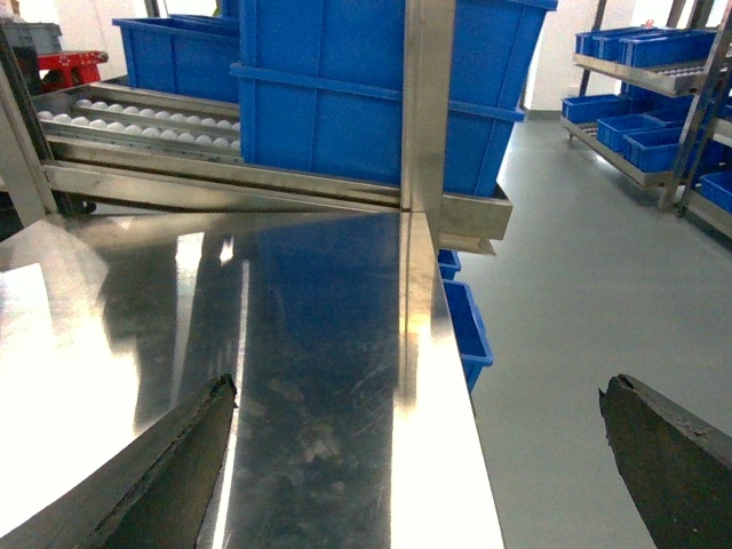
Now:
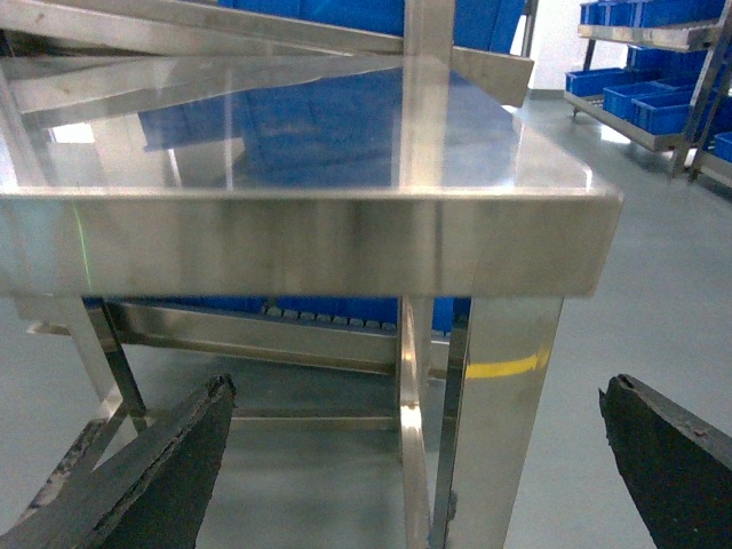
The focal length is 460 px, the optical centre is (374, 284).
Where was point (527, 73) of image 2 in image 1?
[506, 214]
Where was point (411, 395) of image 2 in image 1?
hidden
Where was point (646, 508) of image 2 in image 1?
on the gripper
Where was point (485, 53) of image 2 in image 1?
[471, 200]
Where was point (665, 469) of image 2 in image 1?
on the gripper
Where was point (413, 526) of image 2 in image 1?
out of view
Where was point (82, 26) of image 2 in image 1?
[128, 187]
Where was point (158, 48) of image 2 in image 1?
[191, 201]
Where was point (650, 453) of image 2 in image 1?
on the gripper
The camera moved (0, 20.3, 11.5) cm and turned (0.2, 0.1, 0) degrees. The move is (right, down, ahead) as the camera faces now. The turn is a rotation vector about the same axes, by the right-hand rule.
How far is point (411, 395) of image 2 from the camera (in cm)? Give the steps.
Same point in image 1: hidden, so can't triangulate
Estimated depth ≈ 87.3 cm
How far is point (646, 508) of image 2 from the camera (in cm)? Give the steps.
Same point in image 1: it moves with the camera, so can't triangulate
Estimated depth ≈ 8.7 cm
